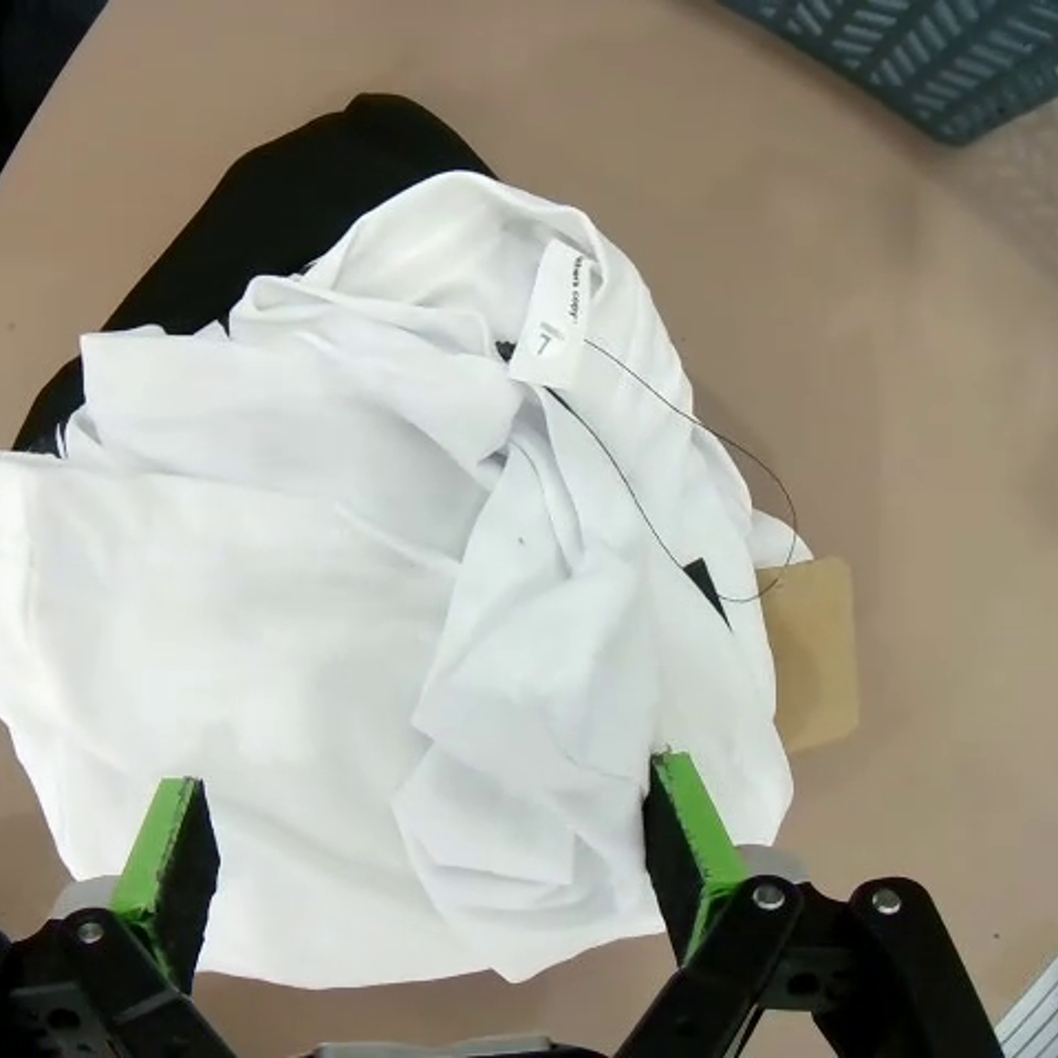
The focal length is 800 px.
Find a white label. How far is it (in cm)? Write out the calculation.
Location: (549, 333)
Edge pixels: (530, 308), (587, 325)
Apparent size = sqrt((587 - 530)^2 + (325 - 308)^2) = 59 px
Actual size: about 1.3 cm
Depth = focal length * actual size / apparent size = 800 * 1.3 / 59 = 17.6 cm
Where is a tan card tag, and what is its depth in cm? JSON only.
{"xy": [814, 649], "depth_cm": 20.5}
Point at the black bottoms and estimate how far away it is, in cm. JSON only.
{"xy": [314, 177], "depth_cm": 23.1}
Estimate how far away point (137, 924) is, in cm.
9.8
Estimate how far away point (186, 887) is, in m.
0.116
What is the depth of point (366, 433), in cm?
17.0
